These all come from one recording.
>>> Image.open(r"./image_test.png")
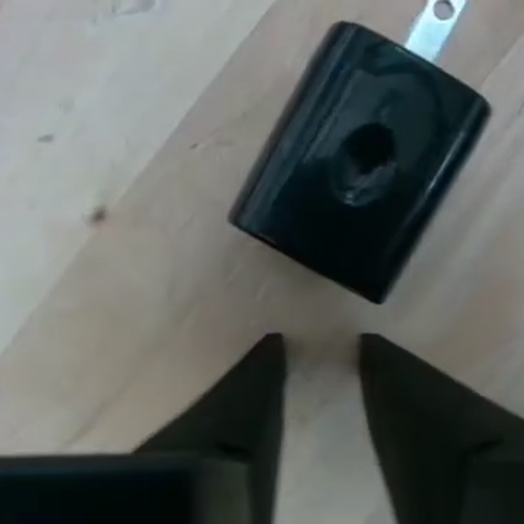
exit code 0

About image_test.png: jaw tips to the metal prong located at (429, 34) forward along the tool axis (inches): 0.8
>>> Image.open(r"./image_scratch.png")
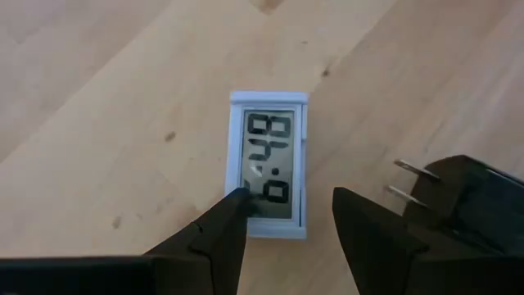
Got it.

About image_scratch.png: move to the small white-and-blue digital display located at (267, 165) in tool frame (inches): left: 0.3, up: 0.4, forward: 0.4
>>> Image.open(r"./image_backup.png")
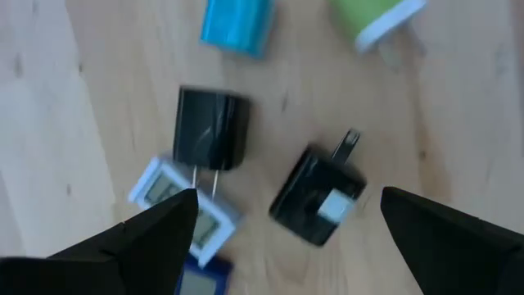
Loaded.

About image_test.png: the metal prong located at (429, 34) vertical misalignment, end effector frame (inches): up: 2.7
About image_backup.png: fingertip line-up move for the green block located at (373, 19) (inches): right: 1.4, up: 2.7
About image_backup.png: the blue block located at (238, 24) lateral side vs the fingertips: left
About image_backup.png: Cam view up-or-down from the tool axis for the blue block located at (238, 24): up
